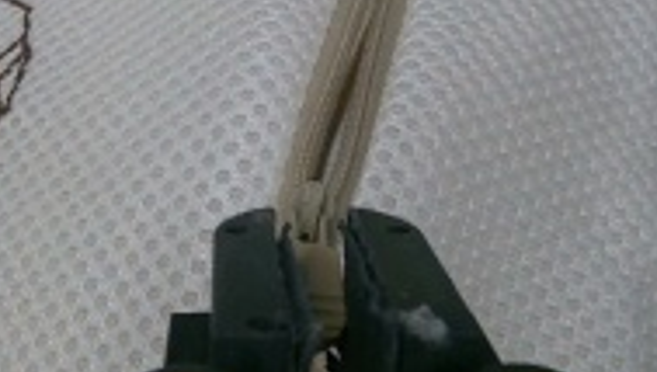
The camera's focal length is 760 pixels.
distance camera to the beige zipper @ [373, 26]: 0.162 metres
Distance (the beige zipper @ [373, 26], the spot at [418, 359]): 0.100 metres
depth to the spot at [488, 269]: 0.150 metres
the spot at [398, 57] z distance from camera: 0.158 metres
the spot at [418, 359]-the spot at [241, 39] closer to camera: The spot at [418, 359]
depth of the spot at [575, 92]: 0.166 metres
